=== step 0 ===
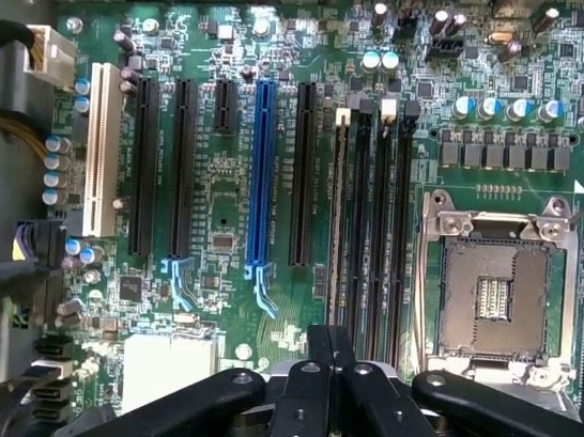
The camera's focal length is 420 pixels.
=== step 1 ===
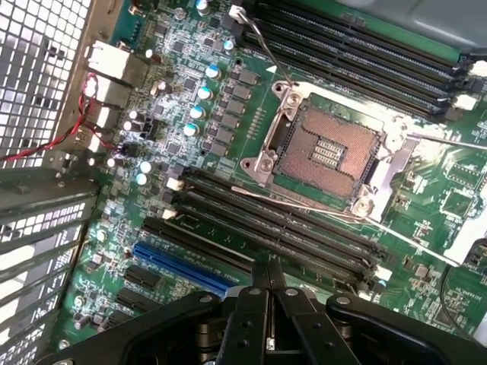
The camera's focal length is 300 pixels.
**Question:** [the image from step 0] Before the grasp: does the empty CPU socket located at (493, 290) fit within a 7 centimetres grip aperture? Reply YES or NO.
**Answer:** YES

